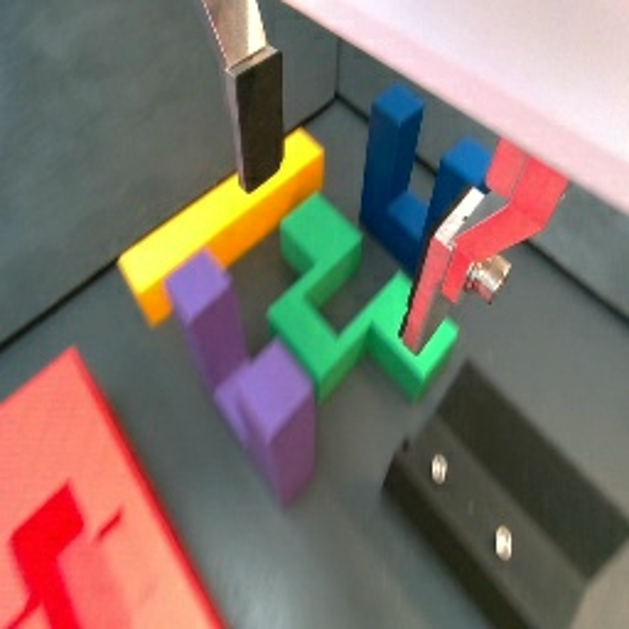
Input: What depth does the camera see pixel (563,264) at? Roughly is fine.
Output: Approximately 35 cm.
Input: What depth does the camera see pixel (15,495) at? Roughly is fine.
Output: Approximately 22 cm.
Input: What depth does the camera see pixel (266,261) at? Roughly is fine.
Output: Approximately 36 cm.
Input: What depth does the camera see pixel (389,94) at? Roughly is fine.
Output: Approximately 31 cm.
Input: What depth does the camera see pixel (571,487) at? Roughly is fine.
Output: Approximately 24 cm.
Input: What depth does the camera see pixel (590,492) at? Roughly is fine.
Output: Approximately 23 cm.
